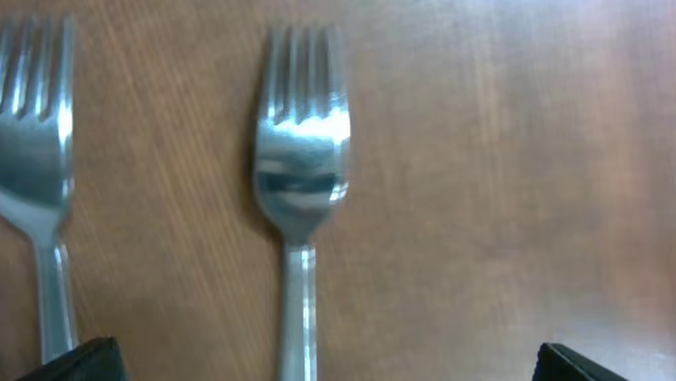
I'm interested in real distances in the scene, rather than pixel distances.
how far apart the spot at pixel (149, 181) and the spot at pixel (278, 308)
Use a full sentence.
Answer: The distance of the spot at pixel (149, 181) from the spot at pixel (278, 308) is about 2.5 inches.
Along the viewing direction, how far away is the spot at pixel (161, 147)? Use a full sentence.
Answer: The spot at pixel (161, 147) is at a depth of 5.6 inches.
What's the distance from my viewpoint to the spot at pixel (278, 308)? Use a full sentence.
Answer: Seen from the camera, the spot at pixel (278, 308) lies at a depth of 6.3 inches.
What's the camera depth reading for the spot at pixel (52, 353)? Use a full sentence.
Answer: In this image, the depth of the spot at pixel (52, 353) is roughly 5.9 inches.
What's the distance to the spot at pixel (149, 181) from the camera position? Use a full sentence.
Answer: The estimated depth of the spot at pixel (149, 181) from the camera is 5.7 inches.
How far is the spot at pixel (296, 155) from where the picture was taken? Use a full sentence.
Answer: The z-distance from the camera to the spot at pixel (296, 155) is 5.5 inches.
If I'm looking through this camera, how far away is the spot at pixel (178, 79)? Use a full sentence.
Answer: The camera is separated from the spot at pixel (178, 79) by 5.5 inches.
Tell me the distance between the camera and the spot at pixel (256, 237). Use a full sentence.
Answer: The spot at pixel (256, 237) has a depth from the camera of 6.0 inches.
